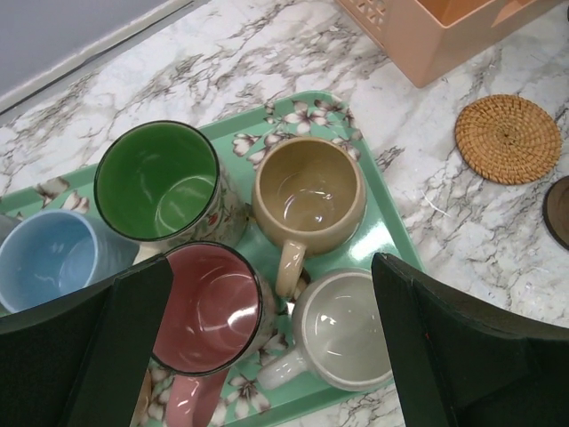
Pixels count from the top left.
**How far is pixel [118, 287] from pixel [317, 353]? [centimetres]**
24.6

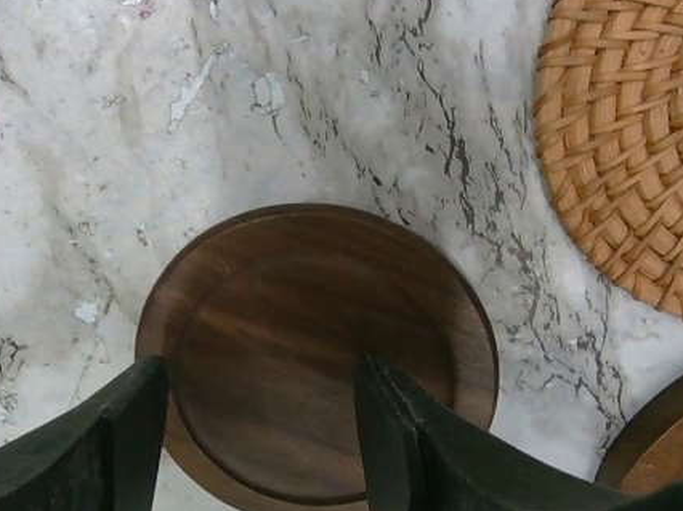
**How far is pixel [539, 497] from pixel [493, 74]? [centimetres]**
9.3

